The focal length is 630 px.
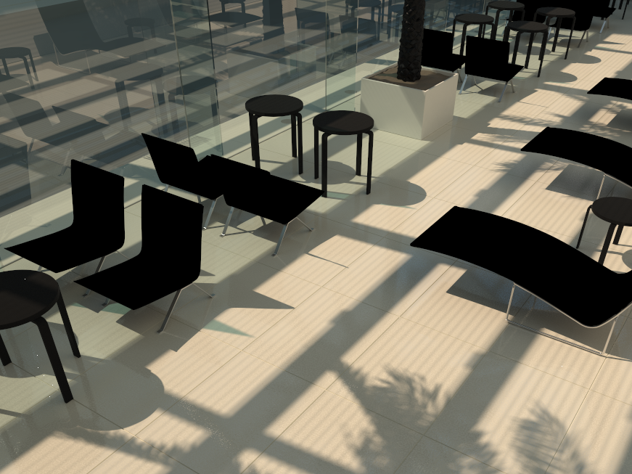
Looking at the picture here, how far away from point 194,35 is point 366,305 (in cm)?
350

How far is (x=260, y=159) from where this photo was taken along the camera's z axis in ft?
27.7

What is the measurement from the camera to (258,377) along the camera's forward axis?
4.75m

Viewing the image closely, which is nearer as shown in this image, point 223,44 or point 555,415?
point 555,415

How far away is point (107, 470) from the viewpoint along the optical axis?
395 cm

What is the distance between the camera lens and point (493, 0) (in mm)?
13677

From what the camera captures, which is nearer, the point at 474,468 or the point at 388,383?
the point at 474,468

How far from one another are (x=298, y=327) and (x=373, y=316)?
2.17ft

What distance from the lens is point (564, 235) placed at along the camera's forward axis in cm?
668

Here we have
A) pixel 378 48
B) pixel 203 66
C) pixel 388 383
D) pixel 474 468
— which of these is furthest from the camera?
pixel 378 48

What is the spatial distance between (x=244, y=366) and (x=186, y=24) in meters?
3.94

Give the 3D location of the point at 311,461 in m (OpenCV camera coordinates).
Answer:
(-0.03, 1.47, 4.00)

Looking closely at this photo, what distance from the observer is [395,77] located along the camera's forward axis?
9.38 m

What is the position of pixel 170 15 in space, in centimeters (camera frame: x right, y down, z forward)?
(-150, -225, 715)

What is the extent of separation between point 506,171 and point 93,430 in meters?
5.89

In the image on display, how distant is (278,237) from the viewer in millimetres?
6649

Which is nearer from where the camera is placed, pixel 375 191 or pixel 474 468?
pixel 474 468

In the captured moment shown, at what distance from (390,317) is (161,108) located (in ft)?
12.0

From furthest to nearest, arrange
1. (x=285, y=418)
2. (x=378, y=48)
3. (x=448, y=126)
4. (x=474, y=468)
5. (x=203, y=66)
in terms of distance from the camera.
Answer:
(x=378, y=48) > (x=448, y=126) > (x=203, y=66) > (x=285, y=418) > (x=474, y=468)

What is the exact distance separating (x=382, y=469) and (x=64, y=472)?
2.06 meters

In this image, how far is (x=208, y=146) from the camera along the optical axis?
7.65 m

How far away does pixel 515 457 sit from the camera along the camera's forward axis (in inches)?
158

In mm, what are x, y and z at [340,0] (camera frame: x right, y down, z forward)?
(342, -3106, 9195)
